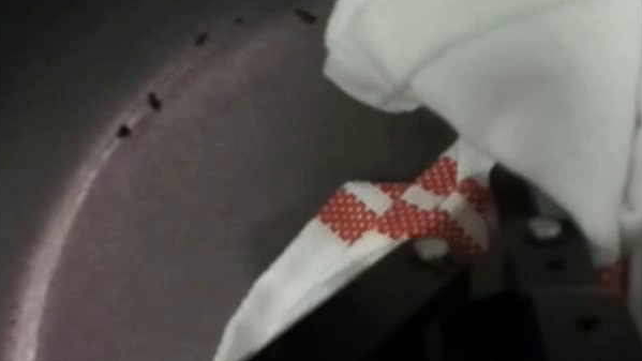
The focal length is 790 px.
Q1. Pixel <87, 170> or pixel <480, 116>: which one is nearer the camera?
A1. pixel <480, 116>

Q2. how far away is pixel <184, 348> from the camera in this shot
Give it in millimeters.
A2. 210 millimetres

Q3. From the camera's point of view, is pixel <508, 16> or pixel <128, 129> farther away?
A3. pixel <128, 129>

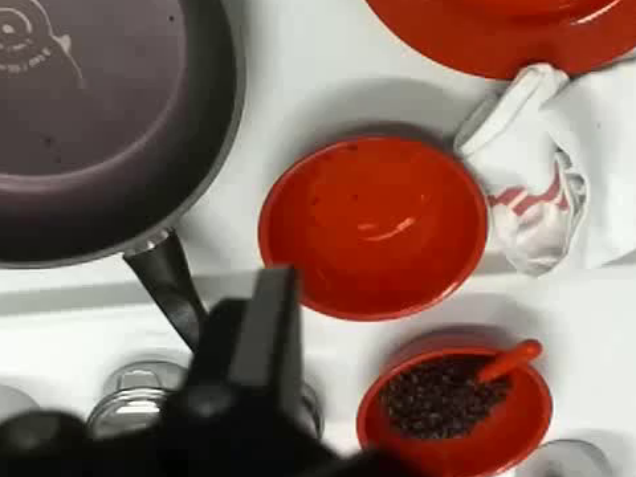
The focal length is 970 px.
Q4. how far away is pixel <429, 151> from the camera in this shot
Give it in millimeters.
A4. 649 millimetres

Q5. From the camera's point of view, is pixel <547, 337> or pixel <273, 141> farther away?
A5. pixel <547, 337>

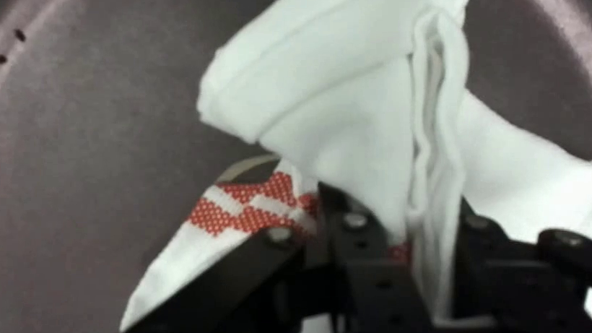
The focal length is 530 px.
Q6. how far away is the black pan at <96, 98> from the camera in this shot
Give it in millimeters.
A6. 178 millimetres

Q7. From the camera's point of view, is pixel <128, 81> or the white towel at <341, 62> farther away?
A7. pixel <128, 81>

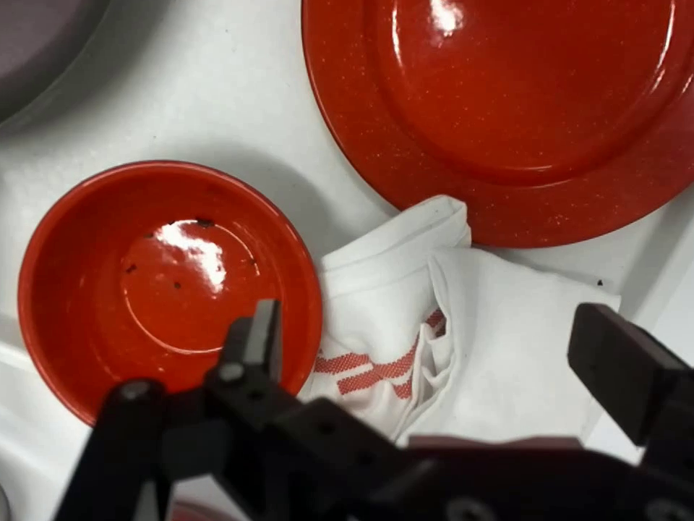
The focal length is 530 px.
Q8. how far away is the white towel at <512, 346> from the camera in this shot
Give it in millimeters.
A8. 343 millimetres

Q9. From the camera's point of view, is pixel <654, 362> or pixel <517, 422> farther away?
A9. pixel <517, 422>

